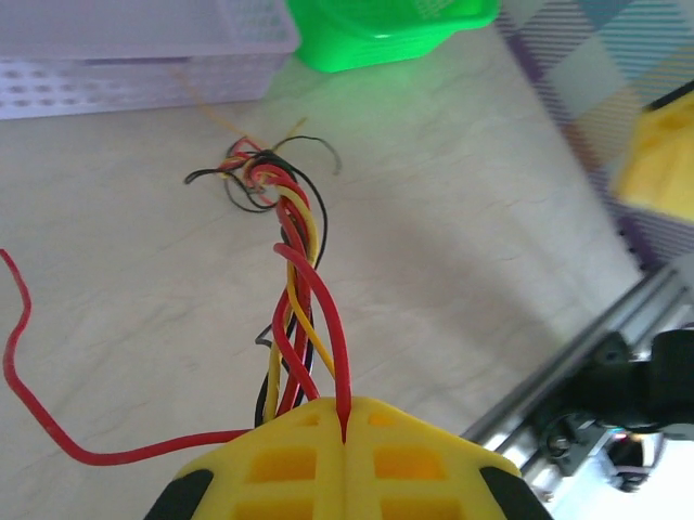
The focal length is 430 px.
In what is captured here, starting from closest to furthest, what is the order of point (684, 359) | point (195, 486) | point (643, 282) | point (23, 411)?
point (195, 486) < point (23, 411) < point (684, 359) < point (643, 282)

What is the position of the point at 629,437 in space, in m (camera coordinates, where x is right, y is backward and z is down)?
(0.317, -0.463, 0.193)

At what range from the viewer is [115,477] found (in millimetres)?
268

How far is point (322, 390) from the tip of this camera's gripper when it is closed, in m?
0.262

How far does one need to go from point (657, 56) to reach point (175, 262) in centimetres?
66.5

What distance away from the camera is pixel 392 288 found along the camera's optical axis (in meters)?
0.405

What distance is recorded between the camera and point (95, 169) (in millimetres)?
323

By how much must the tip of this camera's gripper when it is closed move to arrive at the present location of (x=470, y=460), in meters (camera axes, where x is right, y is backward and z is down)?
(0.019, 0.028, -0.004)

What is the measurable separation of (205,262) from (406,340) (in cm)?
19.0

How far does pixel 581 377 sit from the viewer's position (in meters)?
0.453

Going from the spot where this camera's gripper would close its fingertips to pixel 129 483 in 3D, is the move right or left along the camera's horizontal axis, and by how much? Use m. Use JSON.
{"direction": "left", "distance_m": 0.136}

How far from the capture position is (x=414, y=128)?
0.490 metres

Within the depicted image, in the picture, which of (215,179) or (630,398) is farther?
(630,398)

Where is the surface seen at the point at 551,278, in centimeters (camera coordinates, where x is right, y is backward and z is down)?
(25.3, -50.8, 2.1)

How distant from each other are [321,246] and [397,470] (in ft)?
1.044

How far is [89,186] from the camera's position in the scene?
0.318m

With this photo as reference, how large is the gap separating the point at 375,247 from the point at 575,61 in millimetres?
498

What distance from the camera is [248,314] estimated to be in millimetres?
338

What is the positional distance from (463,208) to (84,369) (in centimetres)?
39.2

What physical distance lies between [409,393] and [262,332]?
14.2cm

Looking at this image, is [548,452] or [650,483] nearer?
[548,452]

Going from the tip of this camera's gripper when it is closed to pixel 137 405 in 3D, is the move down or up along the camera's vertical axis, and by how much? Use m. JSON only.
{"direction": "down", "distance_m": 0.062}

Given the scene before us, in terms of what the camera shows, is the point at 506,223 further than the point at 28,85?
Yes

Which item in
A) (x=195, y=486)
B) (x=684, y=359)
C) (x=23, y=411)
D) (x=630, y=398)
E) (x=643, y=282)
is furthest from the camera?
(x=643, y=282)

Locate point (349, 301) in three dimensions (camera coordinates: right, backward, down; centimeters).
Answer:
(0.8, -38.0, 3.6)

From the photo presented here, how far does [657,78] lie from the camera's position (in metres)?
0.576

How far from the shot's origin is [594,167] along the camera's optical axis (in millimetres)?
677
